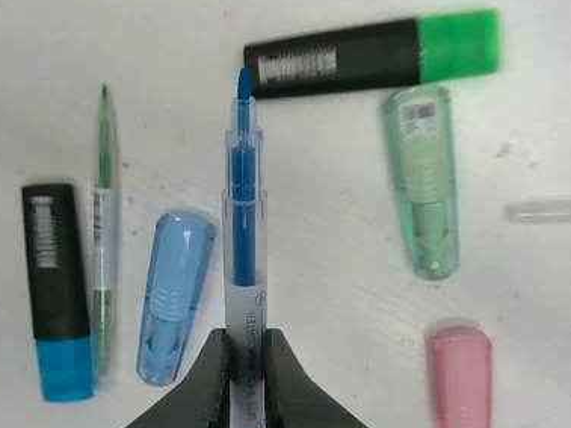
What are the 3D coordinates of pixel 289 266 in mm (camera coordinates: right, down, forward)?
(2, 25, 279)

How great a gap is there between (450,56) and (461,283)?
102 millimetres

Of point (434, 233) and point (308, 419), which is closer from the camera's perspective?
point (308, 419)

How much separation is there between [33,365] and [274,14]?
0.204 m

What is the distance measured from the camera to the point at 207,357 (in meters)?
0.124

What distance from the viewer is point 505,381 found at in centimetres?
28.7

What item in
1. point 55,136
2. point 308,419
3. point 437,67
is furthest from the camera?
point 55,136

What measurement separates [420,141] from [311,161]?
48 mm

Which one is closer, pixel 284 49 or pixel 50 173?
pixel 284 49

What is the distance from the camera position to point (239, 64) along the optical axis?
26.6 centimetres

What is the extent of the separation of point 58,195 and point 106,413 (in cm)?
11.3

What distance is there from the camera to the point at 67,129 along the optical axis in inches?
10.66

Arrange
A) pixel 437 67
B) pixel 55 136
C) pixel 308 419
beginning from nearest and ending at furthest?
pixel 308 419, pixel 437 67, pixel 55 136

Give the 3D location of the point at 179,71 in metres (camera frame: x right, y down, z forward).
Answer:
(-0.048, -0.063, 0.267)

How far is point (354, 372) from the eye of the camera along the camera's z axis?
287 millimetres

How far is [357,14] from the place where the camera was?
0.263 metres

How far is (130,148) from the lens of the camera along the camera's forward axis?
27.2cm

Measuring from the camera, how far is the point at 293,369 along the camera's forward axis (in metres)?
0.119

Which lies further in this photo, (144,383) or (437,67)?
(144,383)

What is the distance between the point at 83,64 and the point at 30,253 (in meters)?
0.089

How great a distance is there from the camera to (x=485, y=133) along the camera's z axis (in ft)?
0.885

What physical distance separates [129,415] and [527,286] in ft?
0.669

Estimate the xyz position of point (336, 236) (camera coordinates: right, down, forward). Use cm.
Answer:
(2.3, 1.1, 27.7)
